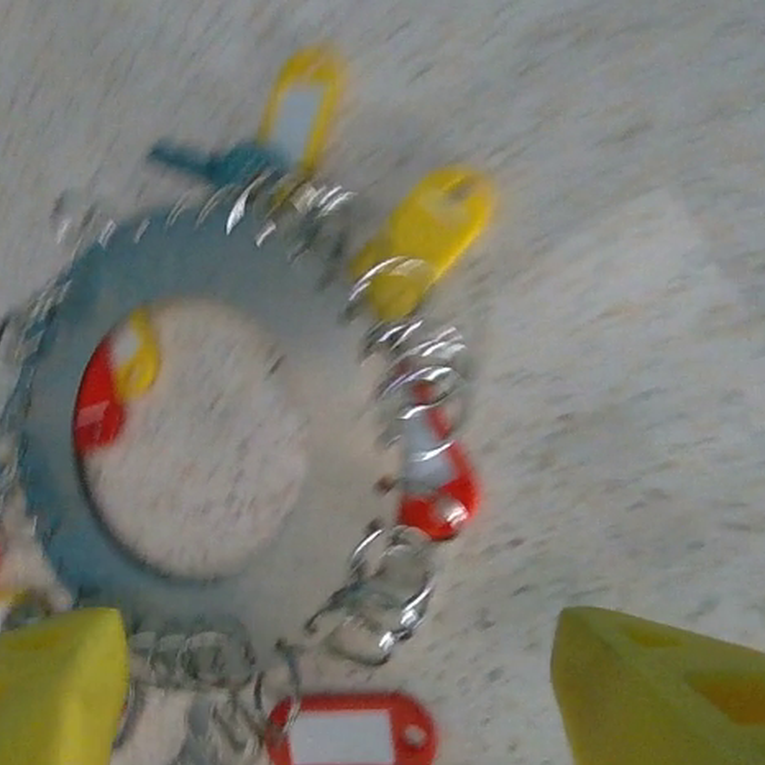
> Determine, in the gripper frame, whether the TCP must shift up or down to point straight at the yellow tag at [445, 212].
Up
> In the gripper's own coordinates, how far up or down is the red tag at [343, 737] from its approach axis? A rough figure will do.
9 centimetres down
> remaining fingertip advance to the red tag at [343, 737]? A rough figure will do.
5 centimetres
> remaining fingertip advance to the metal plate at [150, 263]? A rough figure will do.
14 centimetres
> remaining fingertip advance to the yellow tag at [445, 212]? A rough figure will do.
11 centimetres
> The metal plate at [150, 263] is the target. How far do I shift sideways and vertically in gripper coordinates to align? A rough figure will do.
6 centimetres left, then 2 centimetres up
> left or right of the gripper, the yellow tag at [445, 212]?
Right
